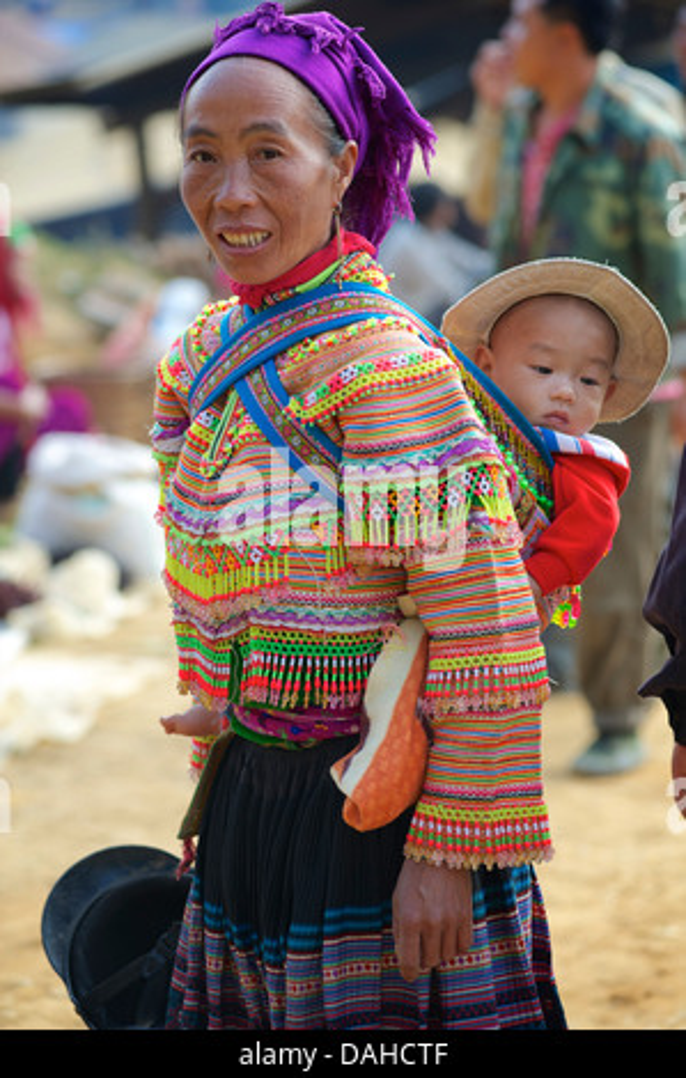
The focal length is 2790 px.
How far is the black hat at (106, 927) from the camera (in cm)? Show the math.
Edges: (115, 847), (115, 1030)
Actual span ≈ 32.7 cm
Span in pixels = 1030 − 847 = 183 px
Distance = focal length × actual span / span in pixels = 2790 × 32.7 / 183 = 498.5 cm
